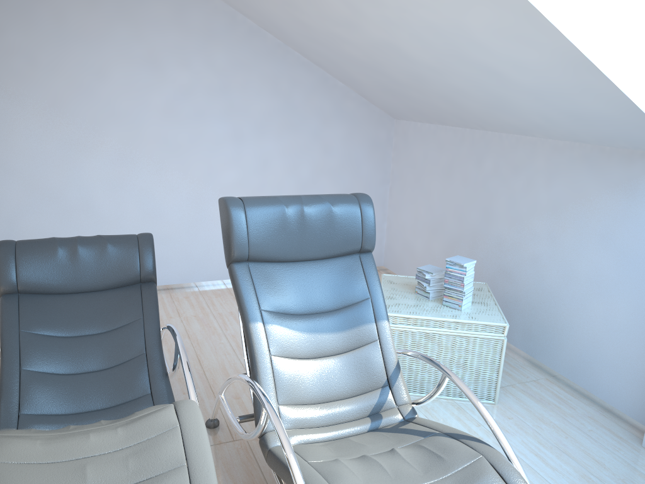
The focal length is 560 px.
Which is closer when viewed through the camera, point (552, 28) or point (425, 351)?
point (552, 28)

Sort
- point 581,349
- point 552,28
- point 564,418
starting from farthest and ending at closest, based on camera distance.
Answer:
1. point 581,349
2. point 564,418
3. point 552,28

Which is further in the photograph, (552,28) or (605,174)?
(605,174)

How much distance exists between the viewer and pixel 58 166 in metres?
4.28

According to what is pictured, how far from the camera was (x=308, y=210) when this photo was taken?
2.59 metres

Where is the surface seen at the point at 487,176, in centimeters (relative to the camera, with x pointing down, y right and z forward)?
(-48, 122, 414)

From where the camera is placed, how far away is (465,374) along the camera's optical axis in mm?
3271

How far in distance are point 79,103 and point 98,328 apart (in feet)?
7.46

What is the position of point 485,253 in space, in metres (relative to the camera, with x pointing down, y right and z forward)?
(0.08, 1.23, 4.21)

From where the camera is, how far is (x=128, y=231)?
462cm

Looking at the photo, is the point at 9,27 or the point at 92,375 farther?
the point at 9,27

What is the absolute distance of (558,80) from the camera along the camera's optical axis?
269cm

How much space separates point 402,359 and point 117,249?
1.71 metres

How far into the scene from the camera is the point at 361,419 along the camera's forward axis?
2393 mm

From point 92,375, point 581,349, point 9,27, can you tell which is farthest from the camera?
point 9,27

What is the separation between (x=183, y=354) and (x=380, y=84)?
288 cm

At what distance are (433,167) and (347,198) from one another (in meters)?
2.27

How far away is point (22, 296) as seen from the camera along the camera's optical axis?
105 inches

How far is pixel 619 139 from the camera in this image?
9.83 feet

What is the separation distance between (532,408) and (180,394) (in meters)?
2.05

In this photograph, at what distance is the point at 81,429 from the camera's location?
1802 millimetres

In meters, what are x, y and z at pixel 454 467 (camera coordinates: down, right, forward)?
(0.76, 0.45, 1.89)

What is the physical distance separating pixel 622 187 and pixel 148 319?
2.63 meters
